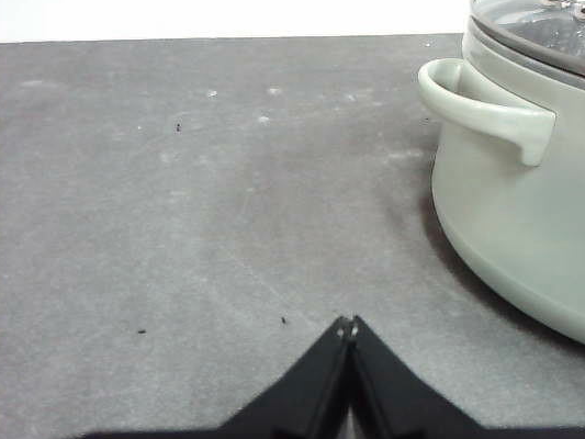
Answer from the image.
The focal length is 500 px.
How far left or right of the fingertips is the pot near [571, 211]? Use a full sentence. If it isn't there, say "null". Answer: Laterally, the pot near [571, 211] lies away from the gripper tips by 9.5 centimetres right.
